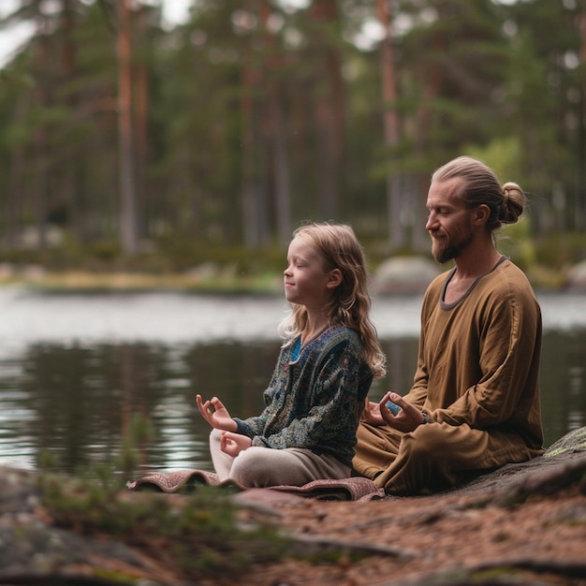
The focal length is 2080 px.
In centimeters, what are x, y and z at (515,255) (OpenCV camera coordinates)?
(622, -106, 5826)

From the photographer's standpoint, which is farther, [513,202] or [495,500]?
[513,202]

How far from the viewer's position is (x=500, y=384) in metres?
9.36

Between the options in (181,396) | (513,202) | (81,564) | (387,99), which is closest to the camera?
(81,564)

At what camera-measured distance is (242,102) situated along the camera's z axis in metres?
75.9

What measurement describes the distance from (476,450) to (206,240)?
68612 millimetres

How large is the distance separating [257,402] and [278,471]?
8086mm

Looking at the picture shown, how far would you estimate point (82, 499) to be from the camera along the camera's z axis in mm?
6528

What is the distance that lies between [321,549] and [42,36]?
7217 cm

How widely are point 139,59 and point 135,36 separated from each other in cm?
335

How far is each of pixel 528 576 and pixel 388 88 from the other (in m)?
57.7

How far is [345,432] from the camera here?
31.1ft

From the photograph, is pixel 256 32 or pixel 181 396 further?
pixel 256 32

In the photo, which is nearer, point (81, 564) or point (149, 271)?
point (81, 564)

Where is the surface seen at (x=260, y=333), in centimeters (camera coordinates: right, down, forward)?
(-51, 64, 3287)

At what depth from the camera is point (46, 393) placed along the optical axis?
775 inches

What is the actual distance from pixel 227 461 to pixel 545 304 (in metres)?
33.8

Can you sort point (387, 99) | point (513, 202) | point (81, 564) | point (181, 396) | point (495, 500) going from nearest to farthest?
point (81, 564) < point (495, 500) < point (513, 202) < point (181, 396) < point (387, 99)

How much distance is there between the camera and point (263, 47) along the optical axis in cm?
6533

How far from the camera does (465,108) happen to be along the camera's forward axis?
6944cm

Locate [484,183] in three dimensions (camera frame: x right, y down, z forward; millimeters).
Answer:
(894, -509, 9720)

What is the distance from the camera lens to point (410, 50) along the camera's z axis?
242 feet

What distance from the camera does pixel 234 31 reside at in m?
75.9
